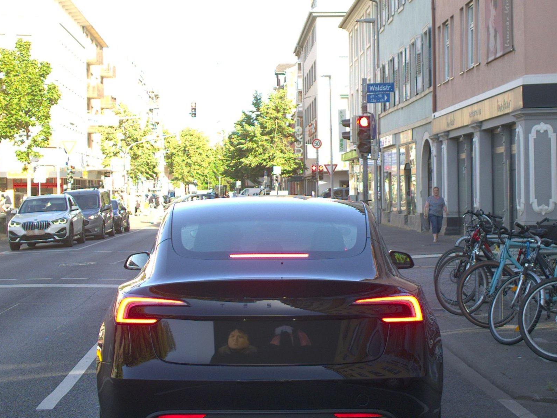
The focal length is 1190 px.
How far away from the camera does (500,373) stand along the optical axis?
976 centimetres

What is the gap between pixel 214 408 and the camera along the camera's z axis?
5.70 metres

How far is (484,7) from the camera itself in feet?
108

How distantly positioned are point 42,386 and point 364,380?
4.27m

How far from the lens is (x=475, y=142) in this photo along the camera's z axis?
35.0m

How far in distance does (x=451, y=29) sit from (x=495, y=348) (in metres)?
28.5

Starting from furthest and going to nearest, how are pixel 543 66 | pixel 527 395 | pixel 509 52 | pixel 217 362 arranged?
pixel 509 52, pixel 543 66, pixel 527 395, pixel 217 362

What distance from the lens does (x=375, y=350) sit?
18.9 feet

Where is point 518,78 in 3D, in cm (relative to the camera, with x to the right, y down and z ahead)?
(585, -316, 2921)

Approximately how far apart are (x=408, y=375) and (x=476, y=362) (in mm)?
4869

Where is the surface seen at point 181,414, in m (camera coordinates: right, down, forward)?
(-0.46, 0.98, 5.74)

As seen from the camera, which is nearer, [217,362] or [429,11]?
[217,362]

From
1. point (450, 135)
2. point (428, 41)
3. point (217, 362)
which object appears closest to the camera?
point (217, 362)

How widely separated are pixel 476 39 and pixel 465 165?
454 cm

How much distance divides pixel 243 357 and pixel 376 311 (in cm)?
70

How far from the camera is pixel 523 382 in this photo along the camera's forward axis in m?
9.39

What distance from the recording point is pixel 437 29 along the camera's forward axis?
41.5 meters

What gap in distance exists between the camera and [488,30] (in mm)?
32810

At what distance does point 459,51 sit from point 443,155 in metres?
3.49

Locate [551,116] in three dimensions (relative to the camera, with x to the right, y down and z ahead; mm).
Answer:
(6199, -2077, 27125)

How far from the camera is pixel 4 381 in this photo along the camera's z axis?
375 inches

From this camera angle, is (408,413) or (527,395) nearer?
(408,413)

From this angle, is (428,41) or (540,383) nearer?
(540,383)
